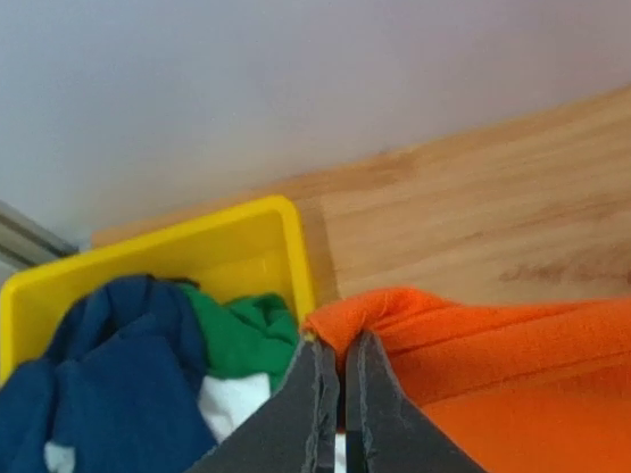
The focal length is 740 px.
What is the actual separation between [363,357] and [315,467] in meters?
0.044

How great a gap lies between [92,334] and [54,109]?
15.8 cm

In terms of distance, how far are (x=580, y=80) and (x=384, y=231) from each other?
188 millimetres

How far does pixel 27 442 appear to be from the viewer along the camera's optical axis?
1.624 feet

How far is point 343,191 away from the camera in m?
0.606

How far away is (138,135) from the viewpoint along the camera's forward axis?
547mm

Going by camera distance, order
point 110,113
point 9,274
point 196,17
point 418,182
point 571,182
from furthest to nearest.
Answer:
point 9,274, point 418,182, point 571,182, point 110,113, point 196,17

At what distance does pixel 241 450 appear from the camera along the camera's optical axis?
86 mm

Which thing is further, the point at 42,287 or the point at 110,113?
the point at 42,287

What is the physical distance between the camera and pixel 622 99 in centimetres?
56.5

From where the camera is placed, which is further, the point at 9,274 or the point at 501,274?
the point at 9,274

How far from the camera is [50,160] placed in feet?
1.833

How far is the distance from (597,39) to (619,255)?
15.4 cm

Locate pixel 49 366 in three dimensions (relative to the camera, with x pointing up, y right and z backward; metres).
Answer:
(-0.091, -0.186, -0.521)

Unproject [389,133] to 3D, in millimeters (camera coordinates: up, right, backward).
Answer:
(81, 59, -587)

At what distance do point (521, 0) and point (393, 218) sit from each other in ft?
0.626

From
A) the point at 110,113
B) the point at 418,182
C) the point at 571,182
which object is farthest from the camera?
the point at 418,182

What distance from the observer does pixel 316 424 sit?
9.5cm

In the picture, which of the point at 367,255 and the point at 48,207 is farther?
the point at 48,207

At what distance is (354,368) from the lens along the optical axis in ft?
0.387

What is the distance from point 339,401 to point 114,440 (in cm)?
39.5

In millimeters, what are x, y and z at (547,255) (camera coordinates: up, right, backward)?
(-14, 171, -536)

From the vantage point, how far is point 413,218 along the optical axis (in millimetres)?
579
